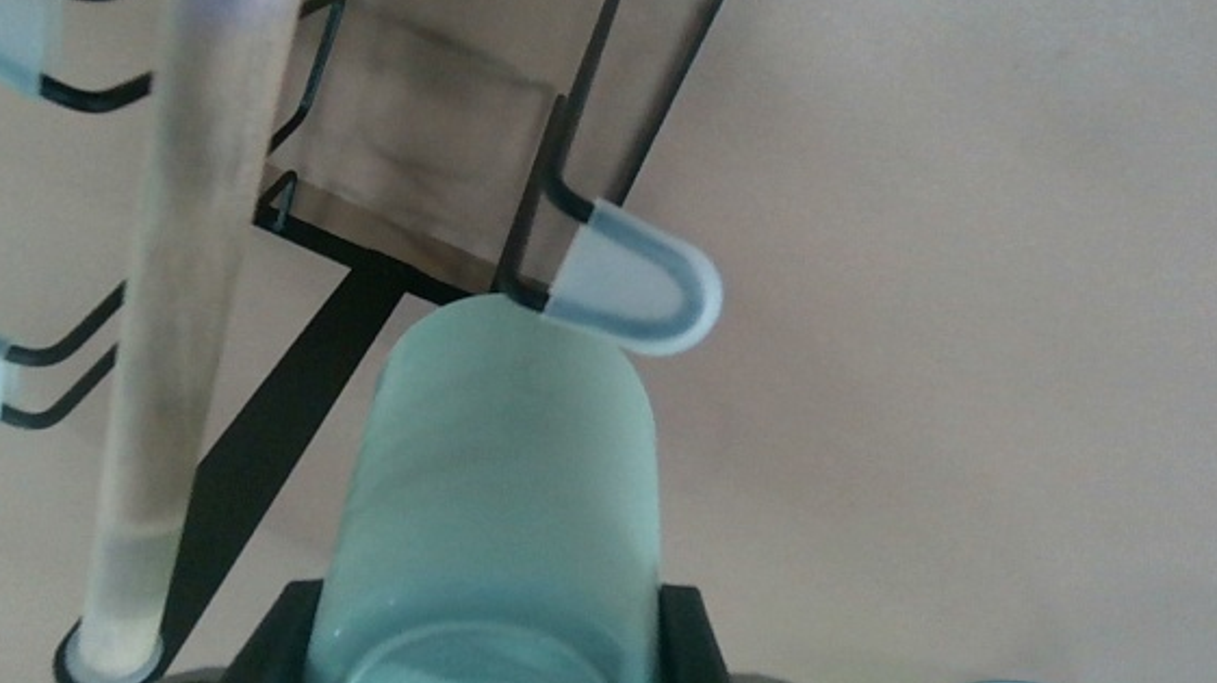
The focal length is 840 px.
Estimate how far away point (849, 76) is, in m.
0.25
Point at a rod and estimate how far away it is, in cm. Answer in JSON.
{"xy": [205, 230], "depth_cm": 10.0}
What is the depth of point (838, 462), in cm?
31.8
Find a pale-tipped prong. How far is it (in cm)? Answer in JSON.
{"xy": [619, 280], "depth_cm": 12.2}
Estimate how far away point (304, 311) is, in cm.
31.7
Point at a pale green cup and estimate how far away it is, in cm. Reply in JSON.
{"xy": [489, 556], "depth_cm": 12.8}
